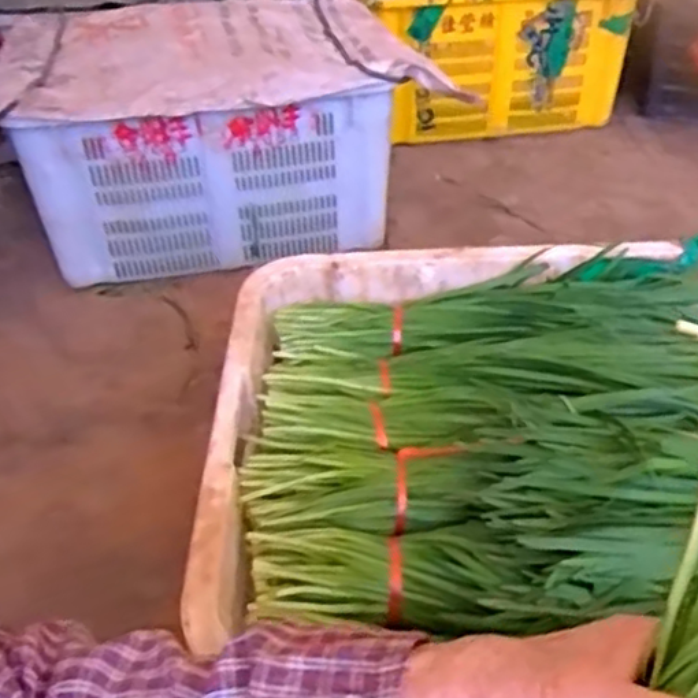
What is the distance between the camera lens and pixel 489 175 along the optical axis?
5.523 ft

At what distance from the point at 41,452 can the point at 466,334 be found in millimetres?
663

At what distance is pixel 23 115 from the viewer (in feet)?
3.820

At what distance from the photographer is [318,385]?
758mm

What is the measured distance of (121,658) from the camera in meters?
0.360

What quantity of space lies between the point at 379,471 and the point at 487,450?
89 millimetres

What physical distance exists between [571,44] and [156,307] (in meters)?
1.070

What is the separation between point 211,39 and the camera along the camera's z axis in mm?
1260

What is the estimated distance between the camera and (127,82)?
3.963 feet

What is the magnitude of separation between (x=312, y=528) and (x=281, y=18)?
1040mm

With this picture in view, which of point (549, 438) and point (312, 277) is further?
point (312, 277)

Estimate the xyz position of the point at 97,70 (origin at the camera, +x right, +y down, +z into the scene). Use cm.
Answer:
(-38.9, -43.2, 123.4)

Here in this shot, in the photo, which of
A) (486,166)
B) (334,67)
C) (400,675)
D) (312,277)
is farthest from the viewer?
(486,166)

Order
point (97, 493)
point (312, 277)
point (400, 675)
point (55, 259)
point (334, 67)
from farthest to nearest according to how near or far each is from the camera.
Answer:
point (55, 259), point (334, 67), point (97, 493), point (312, 277), point (400, 675)

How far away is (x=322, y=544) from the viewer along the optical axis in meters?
0.615

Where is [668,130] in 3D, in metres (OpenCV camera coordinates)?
(0.743, -0.506, 1.820)

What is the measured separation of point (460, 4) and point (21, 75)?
872mm

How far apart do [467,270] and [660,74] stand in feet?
4.038

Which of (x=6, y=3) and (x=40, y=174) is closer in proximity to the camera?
(x=40, y=174)

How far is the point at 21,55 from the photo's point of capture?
4.256ft

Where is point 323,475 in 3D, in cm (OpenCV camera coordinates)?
(-2.0, 10.0, 65.8)

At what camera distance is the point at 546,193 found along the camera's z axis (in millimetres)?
1620

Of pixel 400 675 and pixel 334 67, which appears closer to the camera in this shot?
pixel 400 675
